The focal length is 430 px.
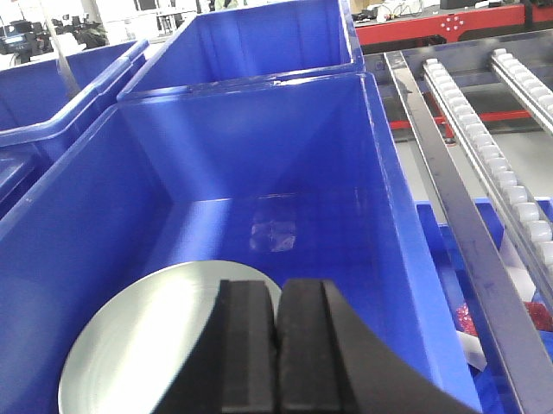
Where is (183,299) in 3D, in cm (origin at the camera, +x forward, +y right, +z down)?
(46.5, -10.0, 11.6)

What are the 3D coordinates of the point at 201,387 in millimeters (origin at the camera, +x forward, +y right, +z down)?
(75, -13, 34)

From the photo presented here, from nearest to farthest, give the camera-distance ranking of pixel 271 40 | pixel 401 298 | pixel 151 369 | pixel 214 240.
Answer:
pixel 401 298 → pixel 151 369 → pixel 214 240 → pixel 271 40

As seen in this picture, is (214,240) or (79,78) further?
(79,78)

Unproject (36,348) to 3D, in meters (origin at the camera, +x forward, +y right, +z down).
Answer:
(0.382, -0.213, 0.138)

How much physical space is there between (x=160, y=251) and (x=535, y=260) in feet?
1.50

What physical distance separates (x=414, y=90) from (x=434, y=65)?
0.616 ft

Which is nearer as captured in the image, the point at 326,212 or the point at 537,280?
the point at 537,280

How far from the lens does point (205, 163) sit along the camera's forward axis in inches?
24.11

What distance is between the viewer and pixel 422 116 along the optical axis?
72.7cm

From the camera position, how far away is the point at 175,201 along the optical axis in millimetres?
656

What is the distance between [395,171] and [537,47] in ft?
2.85

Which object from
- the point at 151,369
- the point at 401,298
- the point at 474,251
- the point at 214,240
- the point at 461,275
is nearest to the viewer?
the point at 401,298

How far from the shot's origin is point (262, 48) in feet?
3.30

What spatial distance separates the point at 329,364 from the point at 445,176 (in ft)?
1.78

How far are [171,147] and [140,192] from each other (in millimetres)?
76

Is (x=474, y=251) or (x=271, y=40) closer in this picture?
(x=474, y=251)

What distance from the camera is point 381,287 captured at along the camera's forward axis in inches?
16.96

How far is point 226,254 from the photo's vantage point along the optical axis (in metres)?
0.55

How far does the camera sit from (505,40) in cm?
96.0

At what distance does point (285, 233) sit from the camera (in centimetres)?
56.4

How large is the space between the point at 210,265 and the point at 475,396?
335 millimetres

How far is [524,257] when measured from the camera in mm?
512
